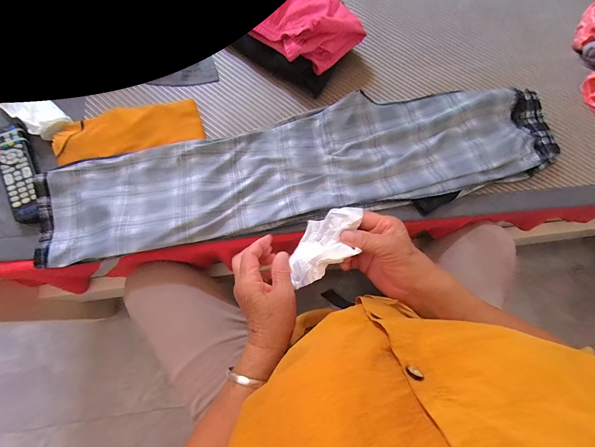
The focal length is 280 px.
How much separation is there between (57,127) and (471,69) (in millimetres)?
891

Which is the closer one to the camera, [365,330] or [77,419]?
[365,330]

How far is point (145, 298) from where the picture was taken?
449 mm

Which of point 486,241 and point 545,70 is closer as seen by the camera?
point 486,241

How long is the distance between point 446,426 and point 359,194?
1.168 feet

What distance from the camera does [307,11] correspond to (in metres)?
0.530

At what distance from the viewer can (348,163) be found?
0.497m

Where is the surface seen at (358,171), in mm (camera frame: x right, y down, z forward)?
(109, -92, 496)

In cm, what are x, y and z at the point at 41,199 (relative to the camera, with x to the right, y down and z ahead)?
(-39.8, -3.7, 43.0)

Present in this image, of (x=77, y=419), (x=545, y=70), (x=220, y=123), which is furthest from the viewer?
(x=77, y=419)

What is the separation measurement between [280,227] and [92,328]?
0.703 m

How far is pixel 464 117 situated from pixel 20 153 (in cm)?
76.6

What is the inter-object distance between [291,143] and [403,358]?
39.8 cm

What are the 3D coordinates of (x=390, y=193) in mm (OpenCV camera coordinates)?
(161, -51, 478)

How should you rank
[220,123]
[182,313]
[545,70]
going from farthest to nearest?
[545,70] → [220,123] → [182,313]

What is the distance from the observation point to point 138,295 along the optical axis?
450 millimetres

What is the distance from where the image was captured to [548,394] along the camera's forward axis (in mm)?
184

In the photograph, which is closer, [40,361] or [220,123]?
[220,123]

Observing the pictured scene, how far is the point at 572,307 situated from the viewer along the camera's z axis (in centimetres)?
96.2

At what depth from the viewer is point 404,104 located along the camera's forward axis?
1.772ft

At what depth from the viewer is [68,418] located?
78.2 cm

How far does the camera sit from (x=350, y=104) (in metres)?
0.514

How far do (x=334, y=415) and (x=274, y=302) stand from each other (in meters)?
0.136
